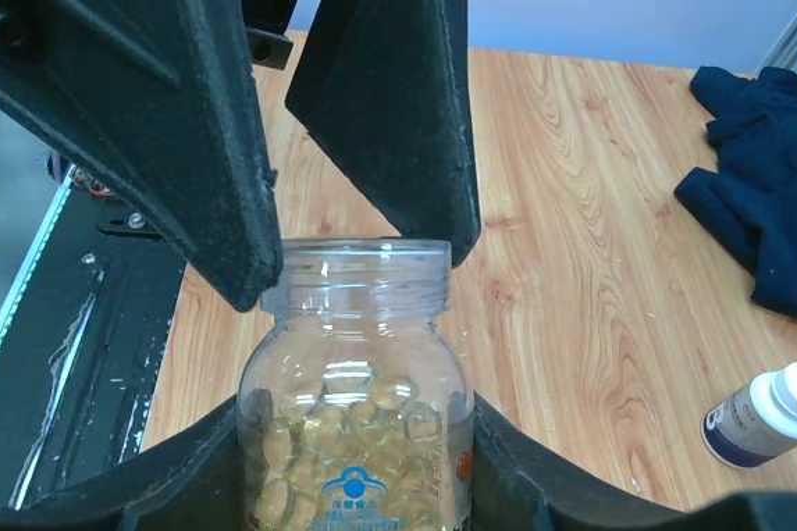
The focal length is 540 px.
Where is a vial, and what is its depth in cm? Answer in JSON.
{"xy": [779, 410], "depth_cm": 35.3}
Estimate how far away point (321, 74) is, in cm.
14.6
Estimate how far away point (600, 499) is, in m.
0.073
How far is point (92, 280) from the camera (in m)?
0.436
